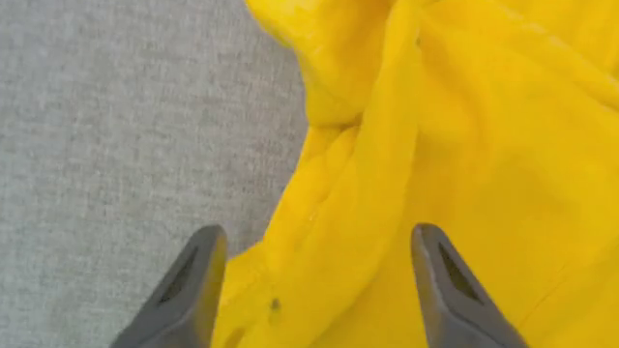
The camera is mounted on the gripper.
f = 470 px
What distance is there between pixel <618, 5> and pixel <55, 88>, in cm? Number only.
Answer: 19.7
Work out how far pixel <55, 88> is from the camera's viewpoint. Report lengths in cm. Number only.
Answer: 13.7
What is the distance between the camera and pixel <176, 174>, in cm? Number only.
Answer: 14.0
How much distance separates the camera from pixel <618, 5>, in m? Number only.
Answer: 0.174
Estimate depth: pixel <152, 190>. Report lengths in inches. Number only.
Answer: 5.4
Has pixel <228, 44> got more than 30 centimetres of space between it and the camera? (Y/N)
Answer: N
